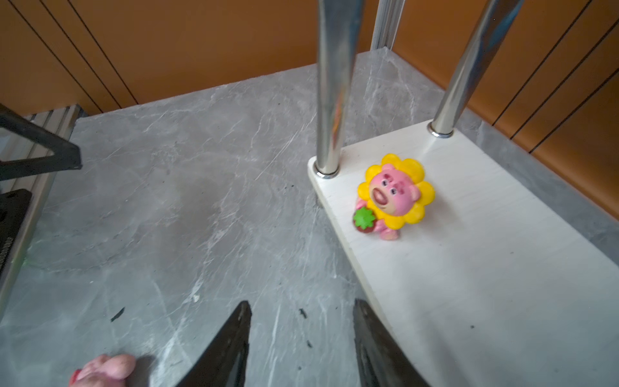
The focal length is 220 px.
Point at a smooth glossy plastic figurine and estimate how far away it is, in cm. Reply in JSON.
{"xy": [394, 192], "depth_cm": 16.8}
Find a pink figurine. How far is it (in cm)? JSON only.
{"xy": [106, 371], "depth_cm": 18.2}
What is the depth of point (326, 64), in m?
0.154
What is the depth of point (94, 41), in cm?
39.3
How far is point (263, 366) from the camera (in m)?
0.201
